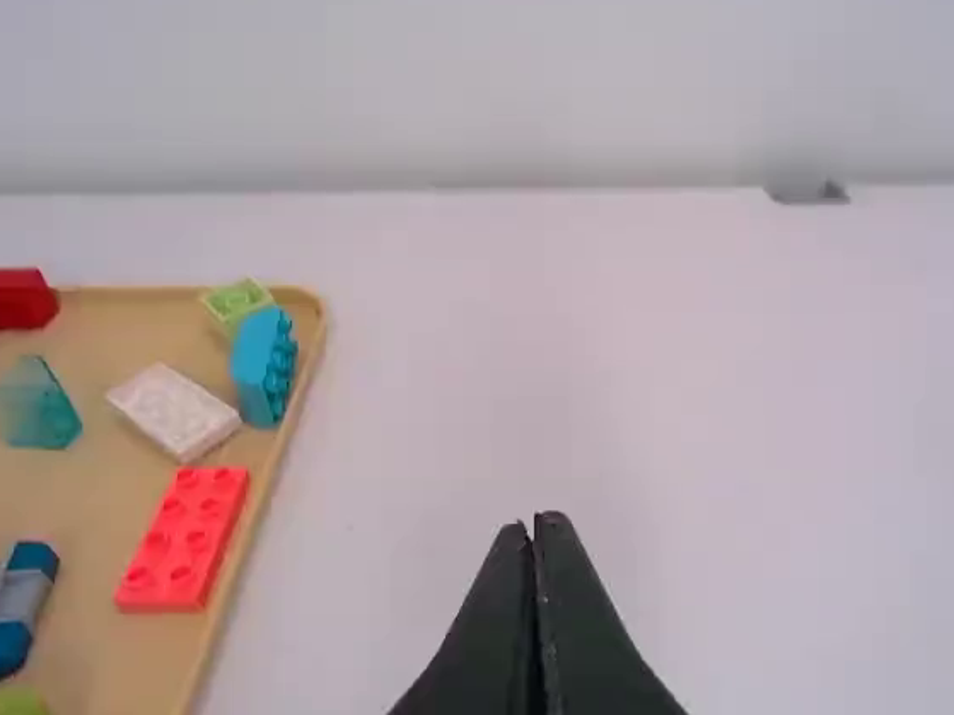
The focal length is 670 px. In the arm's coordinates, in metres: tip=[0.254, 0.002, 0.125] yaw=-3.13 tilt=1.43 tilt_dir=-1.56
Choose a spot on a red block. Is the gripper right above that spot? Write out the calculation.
Red block: at (11, 297)
Going straight down, the gripper lands: below the image
Offset right in the image ≈ -0.303 m
Offset up in the image ≈ 0.261 m
Image right, in the arm's axes = (cos(yaw), sin(yaw)) = (cos(-3.13), sin(-3.13)) = (-1.000, -0.012)
Image up, in the arm's axes = (-sin(yaw), cos(yaw)) = (0.012, -1.000)
Move = offset right × image right + offset up × image up = -0.303 × (-1.000, -0.012) + 0.261 × (0.012, -1.000) = (0.306, -0.257) m
Target = tip + move = (0.254, 0.002) + (0.306, -0.257) = (0.560, -0.255) m
Length of the move = √(0.306² + (-0.257)²) = 0.400 m
Lined up (within 0.02 m)? 0.400 ≥ 0.02, so no
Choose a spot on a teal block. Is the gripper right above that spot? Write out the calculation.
Teal block: at (26, 406)
Going straight down, the gripper lands: below the image
Offset right in the image ≈ -0.239 m
Offset up in the image ≈ 0.172 m
Image right, in the arm's axes = (cos(yaw), sin(yaw)) = (cos(-3.13), sin(-3.13)) = (-1.000, -0.012)
Image up, in the arm's axes = (-sin(yaw), cos(yaw)) = (0.012, -1.000)
Move = offset right × image right + offset up × image up = -0.239 × (-1.000, -0.012) + 0.172 × (0.012, -1.000) = (0.241, -0.169) m
Target = tip + move = (0.254, 0.002) + (0.241, -0.169) = (0.495, -0.167) m
Length of the move = √(0.241² + (-0.169)²) = 0.294 m
Lined up (within 0.02 m)? 0.294 ≥ 0.02, so no
